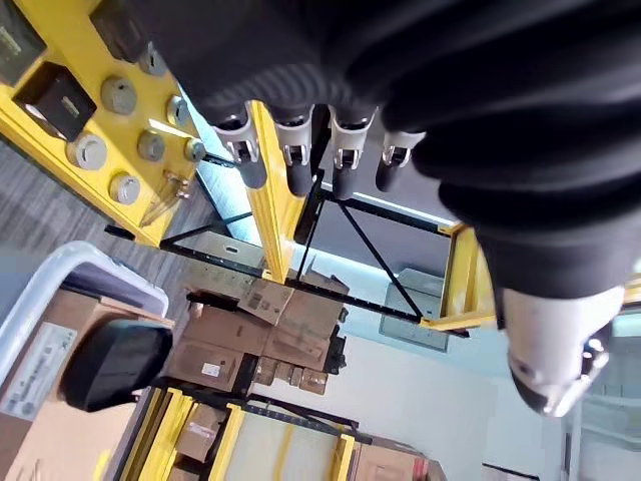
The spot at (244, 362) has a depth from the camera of 2043 millimetres.
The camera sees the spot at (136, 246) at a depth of 1373 millimetres.
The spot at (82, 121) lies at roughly 643 millimetres from the camera.
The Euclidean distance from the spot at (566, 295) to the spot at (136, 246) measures 1579 millimetres.
